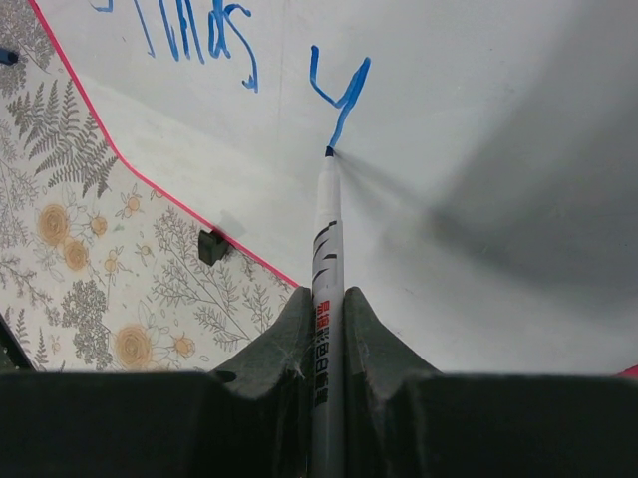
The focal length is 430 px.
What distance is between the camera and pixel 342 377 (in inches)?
3.95

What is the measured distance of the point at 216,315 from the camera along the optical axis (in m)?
0.355

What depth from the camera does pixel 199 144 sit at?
0.798 feet

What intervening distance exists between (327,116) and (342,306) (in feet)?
0.244

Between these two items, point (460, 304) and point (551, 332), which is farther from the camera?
point (460, 304)

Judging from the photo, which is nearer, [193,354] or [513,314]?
[513,314]

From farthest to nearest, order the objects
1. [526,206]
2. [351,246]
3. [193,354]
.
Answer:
[193,354]
[351,246]
[526,206]

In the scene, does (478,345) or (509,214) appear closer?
(509,214)

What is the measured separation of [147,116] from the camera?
0.261 m

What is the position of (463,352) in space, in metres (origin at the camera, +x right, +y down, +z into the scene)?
(0.075, 0.059, 0.221)

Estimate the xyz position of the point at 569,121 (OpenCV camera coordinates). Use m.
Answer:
(0.062, -0.029, 0.104)

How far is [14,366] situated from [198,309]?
228 millimetres

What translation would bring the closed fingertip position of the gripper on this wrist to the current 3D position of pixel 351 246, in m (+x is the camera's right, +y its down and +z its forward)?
(0.013, -0.016, 0.065)

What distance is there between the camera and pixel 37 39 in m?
0.431

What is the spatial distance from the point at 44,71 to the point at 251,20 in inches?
15.02

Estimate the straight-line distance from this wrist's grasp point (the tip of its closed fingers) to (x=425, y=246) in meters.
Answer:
0.052

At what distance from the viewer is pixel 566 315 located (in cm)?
15.2

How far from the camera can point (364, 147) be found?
0.519ft

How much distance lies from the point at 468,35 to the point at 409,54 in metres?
0.018

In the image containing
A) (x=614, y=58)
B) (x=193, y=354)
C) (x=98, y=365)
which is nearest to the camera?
(x=614, y=58)

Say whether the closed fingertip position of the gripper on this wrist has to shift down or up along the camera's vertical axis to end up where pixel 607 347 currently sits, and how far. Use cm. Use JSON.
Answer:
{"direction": "down", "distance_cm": 1.9}

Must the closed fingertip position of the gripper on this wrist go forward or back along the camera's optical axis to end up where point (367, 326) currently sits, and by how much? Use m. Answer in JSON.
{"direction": "back", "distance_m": 0.046}

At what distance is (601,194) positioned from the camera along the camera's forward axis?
11.2 centimetres

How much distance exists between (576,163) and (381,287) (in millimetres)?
130

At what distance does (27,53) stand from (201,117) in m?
0.339

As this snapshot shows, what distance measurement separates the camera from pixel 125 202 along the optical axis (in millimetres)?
389

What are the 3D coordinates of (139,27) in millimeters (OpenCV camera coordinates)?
(-81, -96, 196)
